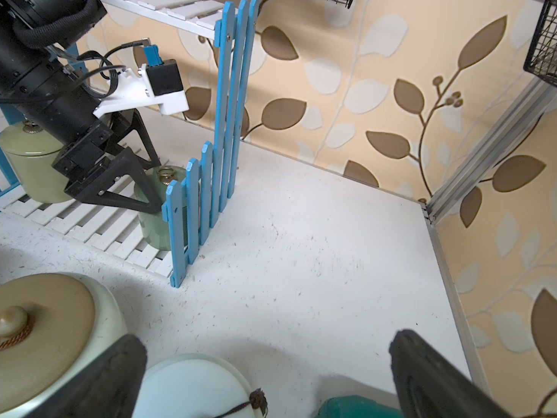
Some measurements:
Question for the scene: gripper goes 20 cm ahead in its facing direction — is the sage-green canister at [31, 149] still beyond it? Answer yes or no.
Yes
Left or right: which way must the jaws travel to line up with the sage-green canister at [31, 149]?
Left
